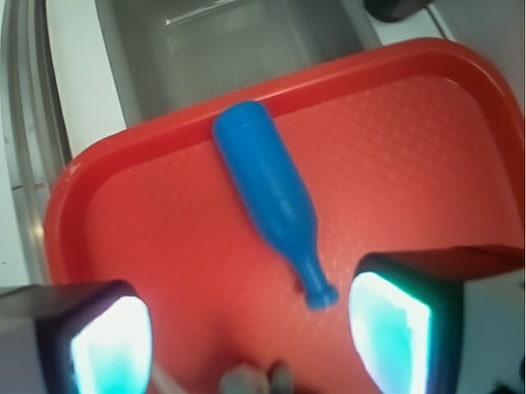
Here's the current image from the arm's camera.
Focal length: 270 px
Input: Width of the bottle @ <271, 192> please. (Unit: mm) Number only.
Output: 32
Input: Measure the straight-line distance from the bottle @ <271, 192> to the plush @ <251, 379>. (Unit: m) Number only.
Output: 0.08
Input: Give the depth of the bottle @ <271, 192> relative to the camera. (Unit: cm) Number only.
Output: 14
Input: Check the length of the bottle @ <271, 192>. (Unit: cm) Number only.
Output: 11
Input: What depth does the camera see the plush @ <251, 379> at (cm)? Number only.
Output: 10
